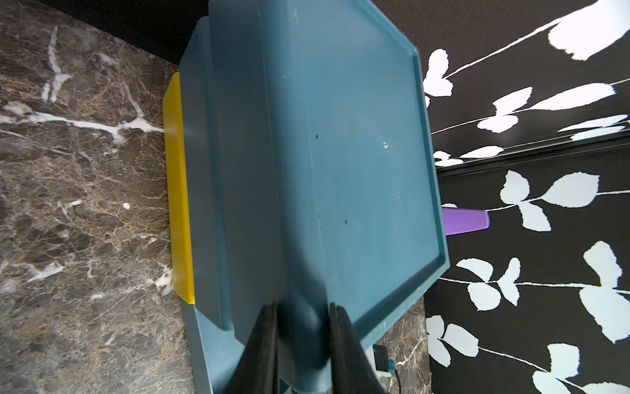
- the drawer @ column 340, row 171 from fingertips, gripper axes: right 0.017 meters, up 0.042 meters, forward 0.051 meters
